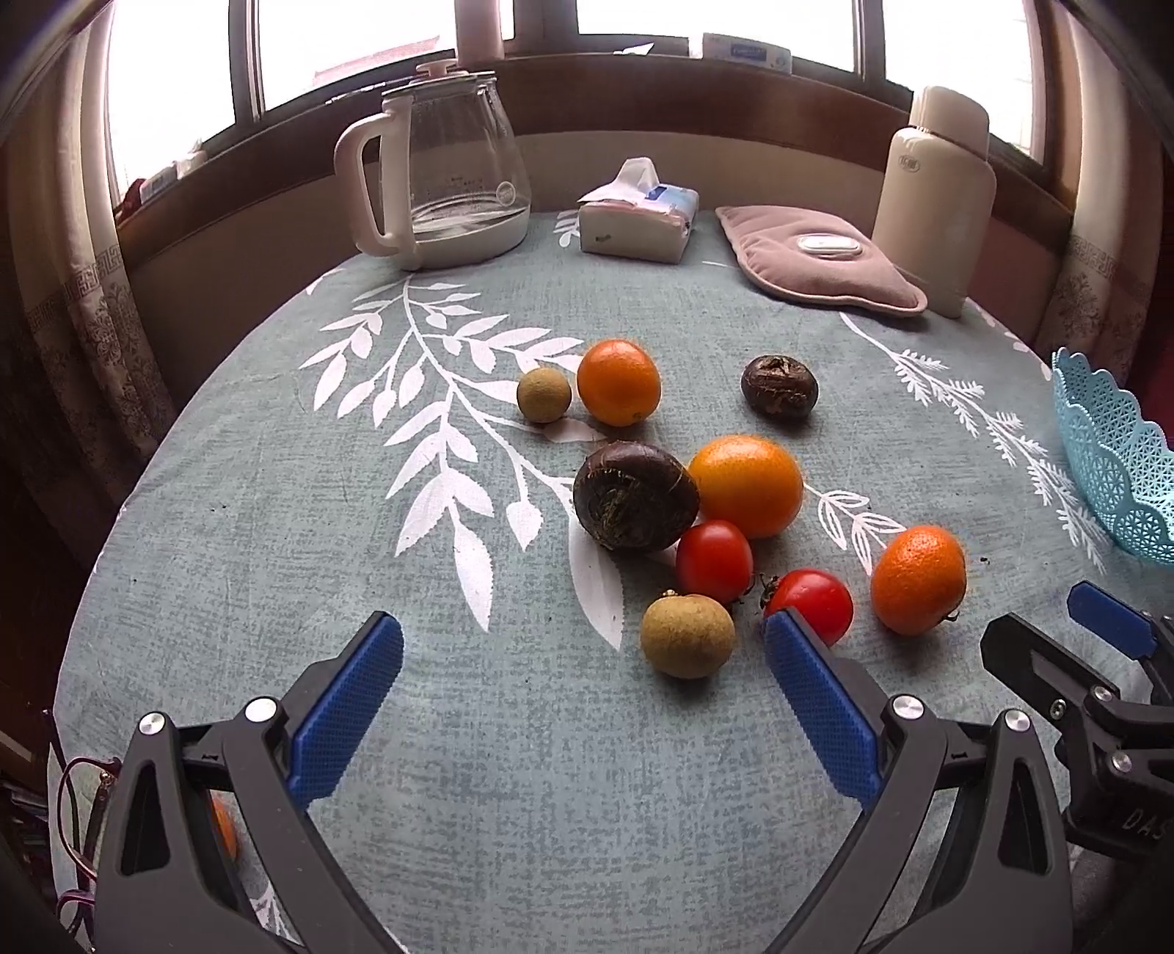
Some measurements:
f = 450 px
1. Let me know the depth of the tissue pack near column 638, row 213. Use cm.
~32.7 centimetres
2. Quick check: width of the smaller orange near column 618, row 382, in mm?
~37 millimetres
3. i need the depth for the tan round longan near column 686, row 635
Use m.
~0.115 metres
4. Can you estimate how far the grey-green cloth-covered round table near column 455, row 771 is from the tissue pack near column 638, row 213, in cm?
~38.9 centimetres
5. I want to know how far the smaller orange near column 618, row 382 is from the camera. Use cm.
~19.0 centimetres
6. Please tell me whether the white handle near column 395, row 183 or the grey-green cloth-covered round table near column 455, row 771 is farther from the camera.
the white handle
